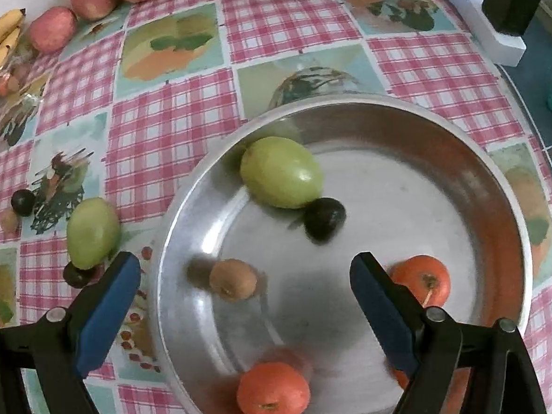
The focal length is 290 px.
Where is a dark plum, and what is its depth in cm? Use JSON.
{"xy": [323, 218], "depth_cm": 15.7}
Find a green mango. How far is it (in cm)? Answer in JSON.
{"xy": [281, 172], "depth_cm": 15.6}
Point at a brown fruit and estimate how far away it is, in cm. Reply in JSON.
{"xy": [233, 279], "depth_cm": 15.5}
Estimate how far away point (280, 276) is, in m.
0.171
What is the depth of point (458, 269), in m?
0.142
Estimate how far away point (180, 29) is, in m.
0.280
